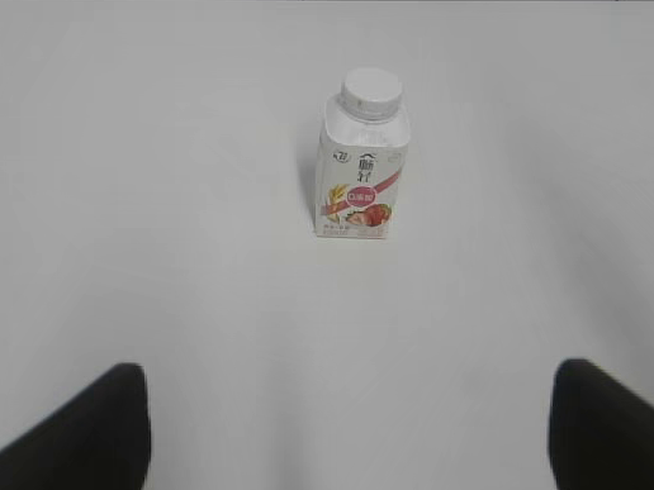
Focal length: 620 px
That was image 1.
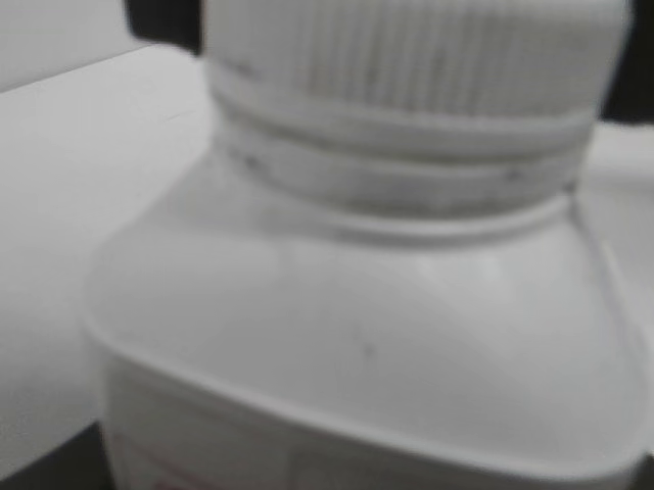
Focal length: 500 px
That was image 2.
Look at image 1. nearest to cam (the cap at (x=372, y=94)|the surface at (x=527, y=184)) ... the cap at (x=372, y=94)
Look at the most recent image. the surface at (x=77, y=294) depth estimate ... 18.9 cm
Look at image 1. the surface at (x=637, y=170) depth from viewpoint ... 54.4 cm
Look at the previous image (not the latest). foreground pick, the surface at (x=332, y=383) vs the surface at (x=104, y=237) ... the surface at (x=332, y=383)
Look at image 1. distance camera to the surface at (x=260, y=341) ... 40.5 cm
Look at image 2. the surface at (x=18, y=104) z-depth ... 36.7 cm
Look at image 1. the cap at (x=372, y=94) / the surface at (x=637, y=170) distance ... 29.0 cm
